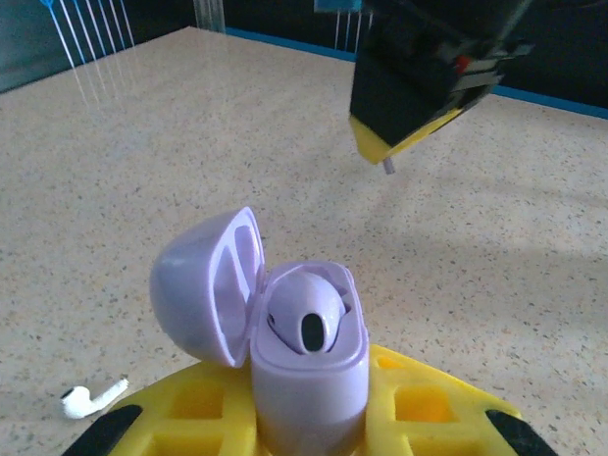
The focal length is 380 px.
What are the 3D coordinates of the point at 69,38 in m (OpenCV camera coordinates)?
(-0.321, -0.259, 0.518)

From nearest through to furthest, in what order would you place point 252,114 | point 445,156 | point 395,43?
1. point 395,43
2. point 445,156
3. point 252,114

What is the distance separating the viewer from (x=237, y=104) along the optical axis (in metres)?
0.464

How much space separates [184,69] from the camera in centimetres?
54.2

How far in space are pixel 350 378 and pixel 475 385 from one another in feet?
0.633

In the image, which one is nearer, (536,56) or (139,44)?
(536,56)

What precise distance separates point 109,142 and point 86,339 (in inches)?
9.25

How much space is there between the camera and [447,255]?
0.289m

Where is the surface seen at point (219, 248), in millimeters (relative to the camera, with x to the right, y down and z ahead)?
(-14, 4, 65)

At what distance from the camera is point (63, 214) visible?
0.310m

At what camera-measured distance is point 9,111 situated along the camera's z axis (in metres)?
0.435

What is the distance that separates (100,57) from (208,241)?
63.1cm

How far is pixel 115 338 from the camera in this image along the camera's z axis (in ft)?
0.756

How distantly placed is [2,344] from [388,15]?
0.281 m

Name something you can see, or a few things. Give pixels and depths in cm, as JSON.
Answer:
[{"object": "open lilac plastic charging case", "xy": [310, 380], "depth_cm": 5.6}]

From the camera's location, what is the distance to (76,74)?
1.692ft

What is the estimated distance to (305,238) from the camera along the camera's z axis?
11.72 inches

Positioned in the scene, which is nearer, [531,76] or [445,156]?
[445,156]
